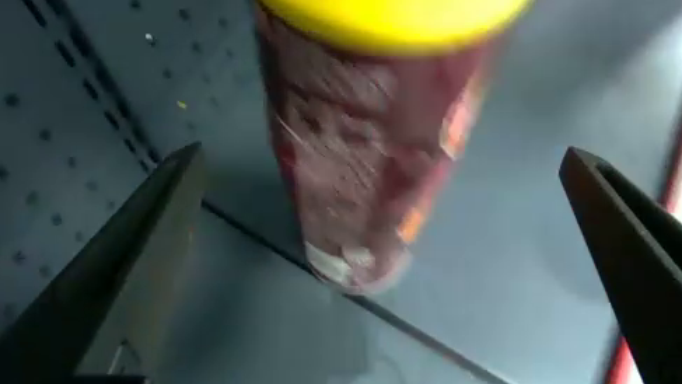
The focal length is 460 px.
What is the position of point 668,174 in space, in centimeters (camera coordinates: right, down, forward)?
(22.5, -1.2, 30.9)

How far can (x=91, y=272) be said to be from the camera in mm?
84

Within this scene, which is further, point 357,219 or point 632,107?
point 632,107

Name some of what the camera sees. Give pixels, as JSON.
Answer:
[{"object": "can", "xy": [374, 104]}]

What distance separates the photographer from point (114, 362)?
7.7 cm

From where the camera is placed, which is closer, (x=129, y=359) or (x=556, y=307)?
(x=129, y=359)

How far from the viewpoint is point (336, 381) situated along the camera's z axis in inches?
9.78

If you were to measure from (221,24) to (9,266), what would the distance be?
0.181 meters

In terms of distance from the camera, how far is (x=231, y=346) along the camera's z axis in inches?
10.16

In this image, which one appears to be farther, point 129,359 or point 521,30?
point 521,30

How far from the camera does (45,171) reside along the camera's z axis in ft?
0.763

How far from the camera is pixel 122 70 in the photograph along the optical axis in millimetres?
243

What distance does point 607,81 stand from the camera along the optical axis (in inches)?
13.86

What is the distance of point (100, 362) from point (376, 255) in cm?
16.1

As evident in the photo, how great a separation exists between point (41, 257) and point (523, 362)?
268 millimetres

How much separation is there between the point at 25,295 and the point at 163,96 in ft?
0.433

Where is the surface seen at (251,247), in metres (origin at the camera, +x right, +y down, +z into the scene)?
(-0.054, 0.034, 0.286)

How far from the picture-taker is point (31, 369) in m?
0.067
